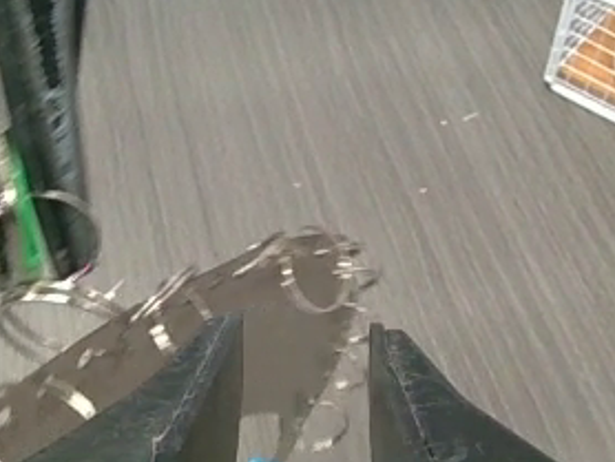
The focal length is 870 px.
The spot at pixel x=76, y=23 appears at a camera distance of 5.1 inches.
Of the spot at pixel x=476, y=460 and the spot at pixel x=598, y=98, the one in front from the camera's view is the spot at pixel x=476, y=460.
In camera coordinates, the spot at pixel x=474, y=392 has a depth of 16.8 inches.
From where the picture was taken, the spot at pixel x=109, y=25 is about 23.2 inches away.
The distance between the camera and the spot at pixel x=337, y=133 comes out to 20.8 inches.
